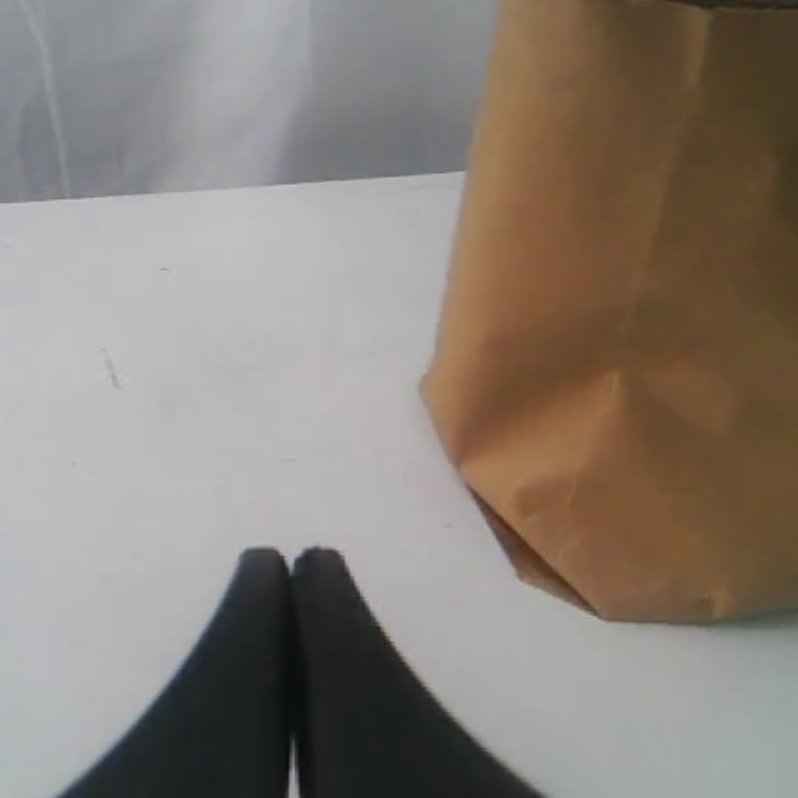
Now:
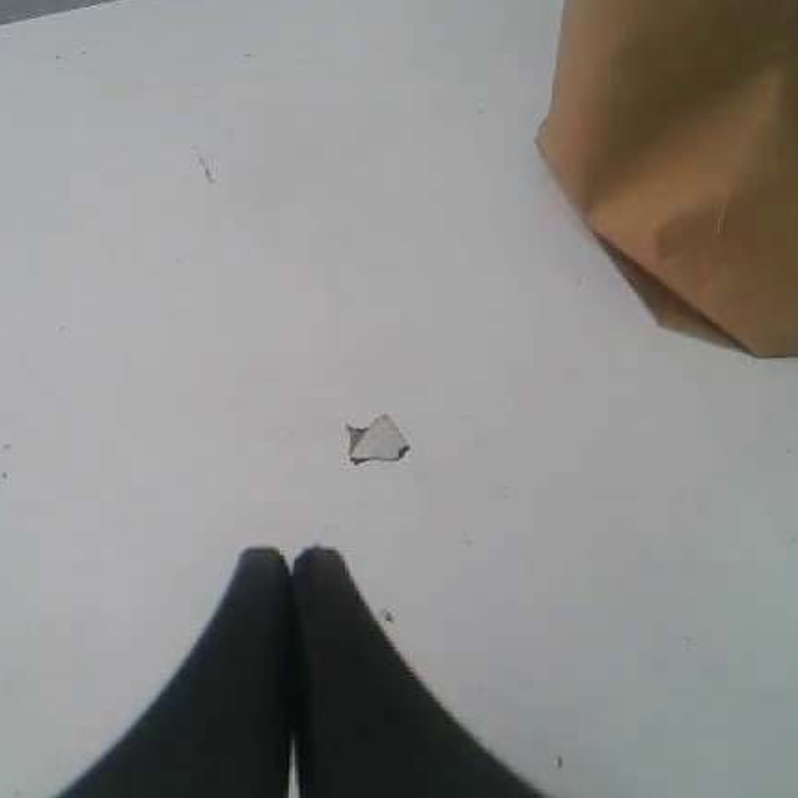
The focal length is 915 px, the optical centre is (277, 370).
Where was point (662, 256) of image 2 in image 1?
[523, 515]
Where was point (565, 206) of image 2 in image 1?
[441, 451]
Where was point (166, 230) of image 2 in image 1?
[67, 431]
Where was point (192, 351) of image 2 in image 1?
[79, 560]
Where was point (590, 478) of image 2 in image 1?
hidden
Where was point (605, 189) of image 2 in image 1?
[474, 448]
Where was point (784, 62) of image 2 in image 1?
[626, 369]
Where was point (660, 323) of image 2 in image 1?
[520, 576]
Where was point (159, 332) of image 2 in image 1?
[47, 537]
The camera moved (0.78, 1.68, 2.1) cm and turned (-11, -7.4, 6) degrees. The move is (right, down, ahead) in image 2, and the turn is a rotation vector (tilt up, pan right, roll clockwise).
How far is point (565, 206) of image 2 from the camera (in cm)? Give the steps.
Match in image 1: (441, 451)
Lens distortion: small
With the camera's turn undone = (441, 451) rotated by (11, 7.4, -6) degrees = (566, 250)
Shift in y = 250 - 206 = 44 px
Pixels from centre = 250 - 370 = -120 px
Depth = (focal length · move down - pixels from centre · move ahead) / shift = (915 · 1.68 - (-120) · 2.1) / 44 = (1537.2 - (-252)) / 44 = 1789.2 / 44 = 40.7 cm
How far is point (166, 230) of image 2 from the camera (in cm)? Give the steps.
Match in image 1: (67, 431)
Lens distortion: small
With the camera's turn undone = (67, 431) rotated by (11, 7.4, -6) degrees = (186, 270)
Shift in y = 270 - 230 = 40 px
Pixels from centre = 270 - 370 = -100 px
Depth = (focal length · move down - pixels from centre · move ahead) / shift = (915 · 1.68 - (-100) · 2.1) / 40 = (1537.2 - (-210)) / 40 = 1747.2 / 40 = 43.7 cm
